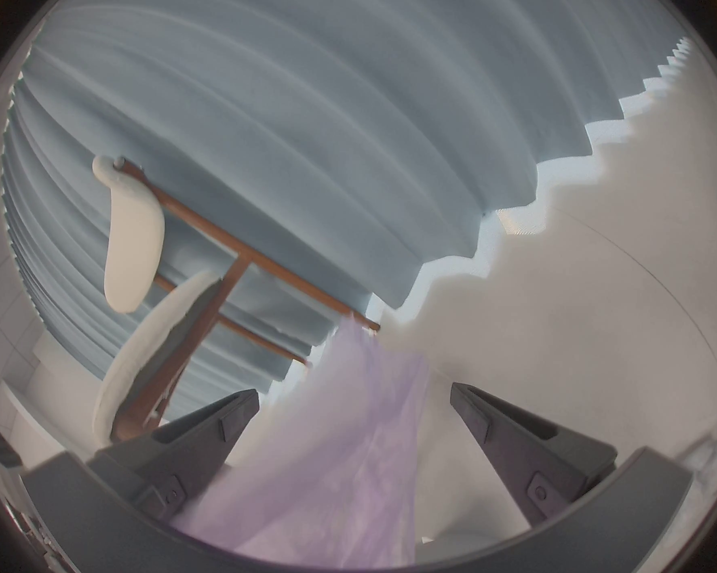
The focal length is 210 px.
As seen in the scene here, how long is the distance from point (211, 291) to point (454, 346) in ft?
1.50

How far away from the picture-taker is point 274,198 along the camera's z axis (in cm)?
36.5

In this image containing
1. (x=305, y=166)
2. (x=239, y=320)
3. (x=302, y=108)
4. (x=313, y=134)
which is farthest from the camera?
(x=239, y=320)

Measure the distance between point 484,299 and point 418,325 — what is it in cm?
16.0

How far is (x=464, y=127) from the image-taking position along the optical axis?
293 millimetres

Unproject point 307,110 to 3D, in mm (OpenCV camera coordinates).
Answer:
(-83, -287, 275)

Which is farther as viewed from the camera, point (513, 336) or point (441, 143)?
point (441, 143)

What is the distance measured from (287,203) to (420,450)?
508 millimetres

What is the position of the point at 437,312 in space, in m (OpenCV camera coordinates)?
(0.176, 0.058, 0.451)

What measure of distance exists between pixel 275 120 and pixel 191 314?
379 mm

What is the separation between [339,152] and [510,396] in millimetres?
483

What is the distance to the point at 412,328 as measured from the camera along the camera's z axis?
0.48m

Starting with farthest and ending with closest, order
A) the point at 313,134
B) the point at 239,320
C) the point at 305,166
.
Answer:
the point at 239,320 > the point at 305,166 > the point at 313,134

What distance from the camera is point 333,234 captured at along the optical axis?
1.395 feet

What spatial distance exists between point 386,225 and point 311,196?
0.589 feet

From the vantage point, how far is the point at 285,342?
69.5cm

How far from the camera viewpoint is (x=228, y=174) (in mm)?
321

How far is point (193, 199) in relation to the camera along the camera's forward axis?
377 mm

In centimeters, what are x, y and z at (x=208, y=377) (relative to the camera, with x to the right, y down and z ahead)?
(-71.4, 43.2, 81.6)

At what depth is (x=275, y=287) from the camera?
0.61 metres

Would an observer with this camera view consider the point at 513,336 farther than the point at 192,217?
No

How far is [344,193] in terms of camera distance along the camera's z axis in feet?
1.42
